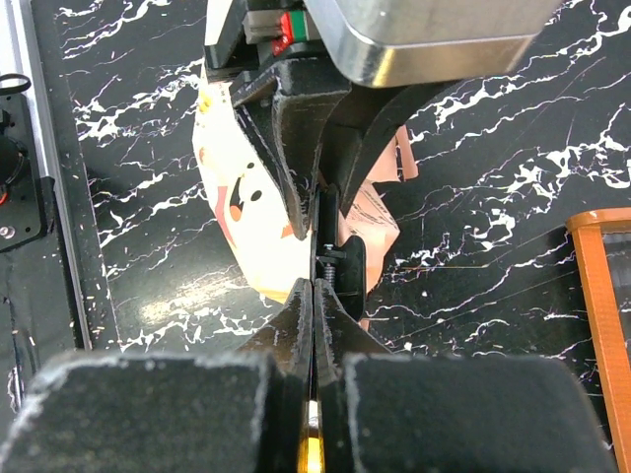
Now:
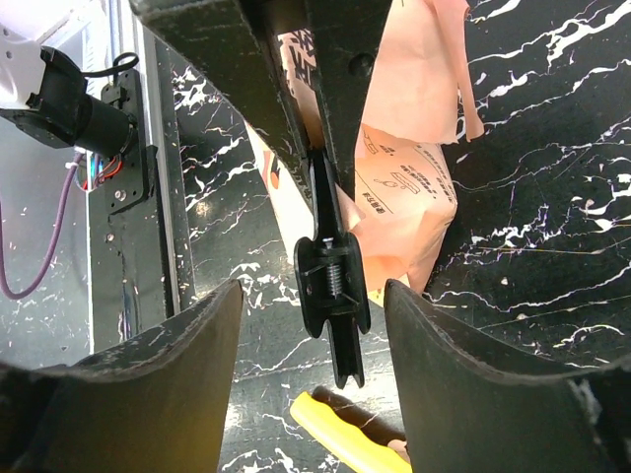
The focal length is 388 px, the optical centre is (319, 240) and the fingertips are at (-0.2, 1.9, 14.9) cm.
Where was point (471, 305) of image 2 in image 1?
[401, 316]
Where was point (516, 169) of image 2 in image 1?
[423, 205]
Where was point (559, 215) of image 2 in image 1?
[457, 239]
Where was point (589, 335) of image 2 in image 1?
[487, 328]
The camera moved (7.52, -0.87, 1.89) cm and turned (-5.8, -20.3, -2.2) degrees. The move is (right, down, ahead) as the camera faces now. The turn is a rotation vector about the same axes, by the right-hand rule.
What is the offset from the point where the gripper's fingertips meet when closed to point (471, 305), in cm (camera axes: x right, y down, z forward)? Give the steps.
Match in image 1: (401, 316)
Lens distortion: small
Without the rotation = (401, 316) rotated by (5.8, 20.3, 2.2) degrees = (558, 290)
Disparity in x = 558 - 471 = 87 px
Pixels from centre = 558 - 319 = 239 px
Depth = (focal length * move right - pixels from centre * move ahead) / disparity = (388 * 7.52 - 239 * 1.89) / 87 = (2917.76 - 451.71) / 87 = 2466.05 / 87 = 28.3 cm
Right of the camera = (x - centre x) * depth / focal length = (471 - 319) * 28.3 / 388 = 11.1 cm
Down from the camera = (y - centre y) * depth / focal length = (305 - 240) * 28.3 / 388 = 4.7 cm
Offset = (right, down, depth) - fingertips = (11.1, 4.7, 28.3) - (-0.2, 1.9, 14.9) = (11.3, 2.8, 13.4) cm
Is that point where the fingertips would close? no
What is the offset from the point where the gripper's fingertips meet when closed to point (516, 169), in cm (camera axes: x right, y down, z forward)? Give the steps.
Match in image 1: (423, 205)
Lens distortion: small
Without the rotation = (423, 205) rotated by (5.8, 20.3, 2.2) degrees = (600, 162)
Disparity in x = 600 - 516 = 84 px
Pixels from centre = 600 - 319 = 281 px
Depth = (focal length * move right - pixels from centre * move ahead) / disparity = (388 * 7.52 - 281 * 1.89) / 84 = (2917.76 - 531.09) / 84 = 2386.67 / 84 = 28.4 cm
Right of the camera: about 14.5 cm
Down from the camera: about -5.3 cm
Offset = (right, down, depth) - fingertips = (14.5, -5.3, 28.4) - (-0.2, 1.9, 14.9) = (14.7, -7.2, 13.5) cm
Is that point where the fingertips would close? no
